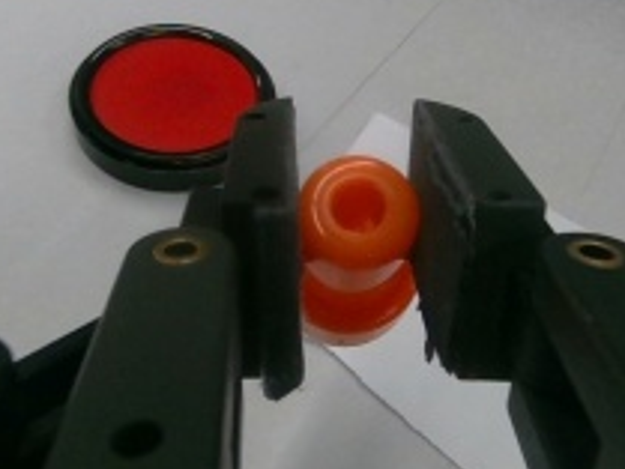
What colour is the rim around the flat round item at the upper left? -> The rim is black.
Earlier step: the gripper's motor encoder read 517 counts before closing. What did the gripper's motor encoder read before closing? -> It read 517 counts.
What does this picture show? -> A dark gripper is holding a shiny, rounded orange object above a pale surface, with a round red pad in a black rim nearby.
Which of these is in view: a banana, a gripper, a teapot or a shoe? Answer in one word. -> Gripper
From where this photo was taken, how far away is the spot at <435, 156>? Give it in centimetres. Round it. Don't use digits. -> Ten centimetres
